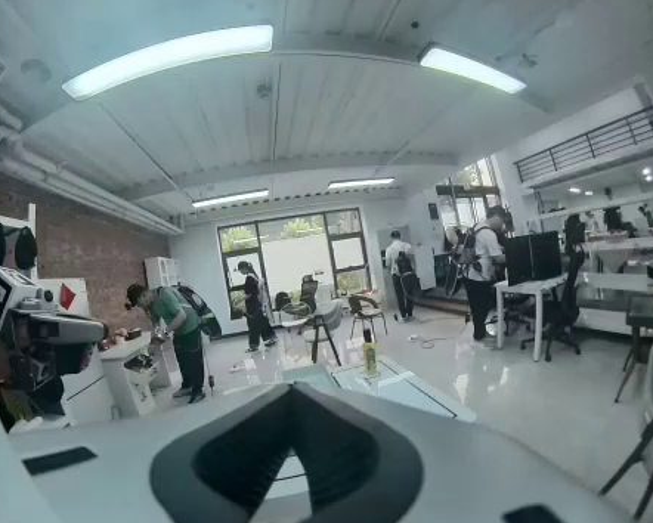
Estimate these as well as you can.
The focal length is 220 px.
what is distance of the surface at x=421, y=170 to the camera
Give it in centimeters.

430.9

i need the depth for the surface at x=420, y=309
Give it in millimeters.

4376

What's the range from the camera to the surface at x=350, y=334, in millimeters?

3648

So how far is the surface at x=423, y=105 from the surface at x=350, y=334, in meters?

3.403

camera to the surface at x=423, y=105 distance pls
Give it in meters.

2.286

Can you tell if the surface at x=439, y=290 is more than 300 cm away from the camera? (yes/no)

Yes.

